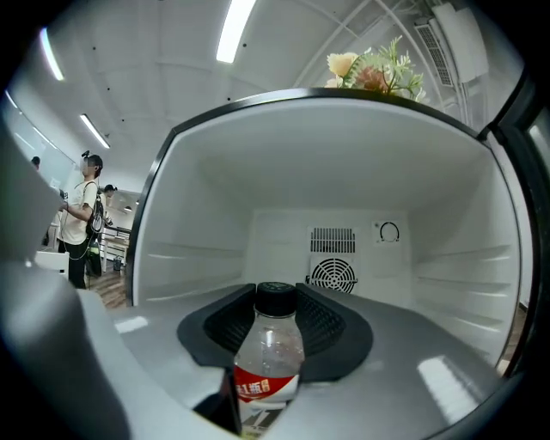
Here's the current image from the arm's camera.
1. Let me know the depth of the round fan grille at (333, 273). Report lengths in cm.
22.2 cm
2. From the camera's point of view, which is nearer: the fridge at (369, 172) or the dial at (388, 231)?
the fridge
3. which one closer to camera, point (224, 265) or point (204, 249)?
point (204, 249)
